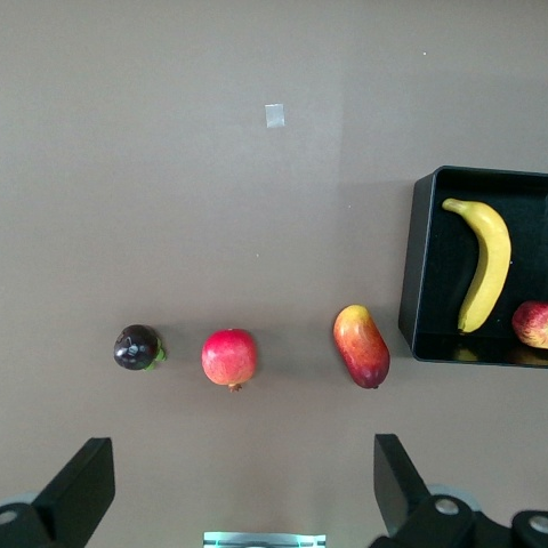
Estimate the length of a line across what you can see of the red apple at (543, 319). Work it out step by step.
Actual size: about 6.3 cm
Opposite edges: (541, 348), (545, 302)
Size in pixels = sqrt((545 - 541)^2 + (348 - 302)^2) = 46 px
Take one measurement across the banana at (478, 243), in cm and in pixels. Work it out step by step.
Actual size: about 15.9 cm
Opposite edges: (473, 201), (488, 316)
Size in pixels = sqrt((488 - 473)^2 + (316 - 201)^2) = 116 px
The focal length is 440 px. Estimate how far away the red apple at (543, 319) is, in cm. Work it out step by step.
Distance = focal length * actual size / size in pixels = 440 * 6.3 / 46 = 60.3 cm
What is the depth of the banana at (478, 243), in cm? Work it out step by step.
Distance = focal length * actual size / size in pixels = 440 * 15.9 / 116 = 60.3 cm
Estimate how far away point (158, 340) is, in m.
0.634
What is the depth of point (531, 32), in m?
0.583
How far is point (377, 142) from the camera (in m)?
0.607
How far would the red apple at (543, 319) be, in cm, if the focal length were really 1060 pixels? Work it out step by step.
Distance = focal length * actual size / size in pixels = 1060 * 6.3 / 46 = 145.2 cm
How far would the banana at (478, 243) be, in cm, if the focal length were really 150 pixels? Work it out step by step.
Distance = focal length * actual size / size in pixels = 150 * 15.9 / 116 = 20.6 cm
